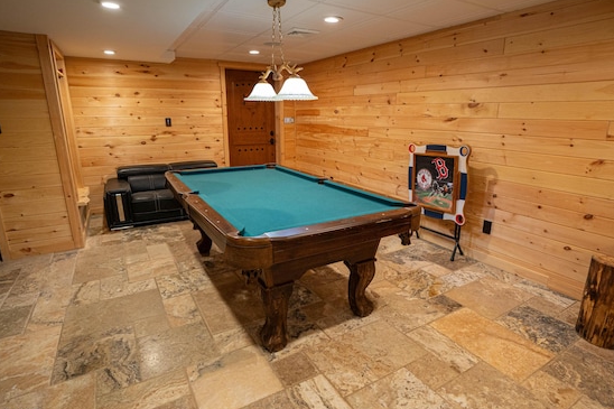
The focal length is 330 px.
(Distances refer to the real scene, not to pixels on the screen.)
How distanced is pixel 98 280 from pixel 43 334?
75cm

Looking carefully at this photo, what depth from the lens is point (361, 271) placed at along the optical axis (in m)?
2.34

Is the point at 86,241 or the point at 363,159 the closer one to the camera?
the point at 86,241

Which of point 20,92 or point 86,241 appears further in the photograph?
point 86,241

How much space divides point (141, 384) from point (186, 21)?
2.85 meters

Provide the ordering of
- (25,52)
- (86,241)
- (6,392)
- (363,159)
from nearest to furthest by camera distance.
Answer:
(6,392)
(25,52)
(86,241)
(363,159)

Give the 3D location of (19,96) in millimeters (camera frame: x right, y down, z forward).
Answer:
(-2804, -1056, 3269)

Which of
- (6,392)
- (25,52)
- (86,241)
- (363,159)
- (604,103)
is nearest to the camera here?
(6,392)

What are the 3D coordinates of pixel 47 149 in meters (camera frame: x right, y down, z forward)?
(-2.68, -0.57, 3.46)

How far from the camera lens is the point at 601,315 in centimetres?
207

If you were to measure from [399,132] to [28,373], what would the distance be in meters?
3.94

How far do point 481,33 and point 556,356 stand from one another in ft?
9.04

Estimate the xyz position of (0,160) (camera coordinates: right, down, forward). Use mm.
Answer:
(-3025, -436, 3327)

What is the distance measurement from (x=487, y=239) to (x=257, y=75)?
4886 mm

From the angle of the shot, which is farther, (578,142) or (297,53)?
(297,53)

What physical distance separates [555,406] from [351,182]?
3686 millimetres

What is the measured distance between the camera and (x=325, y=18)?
3062 mm

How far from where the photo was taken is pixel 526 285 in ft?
9.34

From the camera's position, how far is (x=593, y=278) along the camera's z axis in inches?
83.9

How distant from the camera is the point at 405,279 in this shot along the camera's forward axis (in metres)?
2.99

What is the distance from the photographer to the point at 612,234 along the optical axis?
2.36 m

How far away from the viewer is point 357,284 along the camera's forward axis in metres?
2.38

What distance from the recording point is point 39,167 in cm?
348
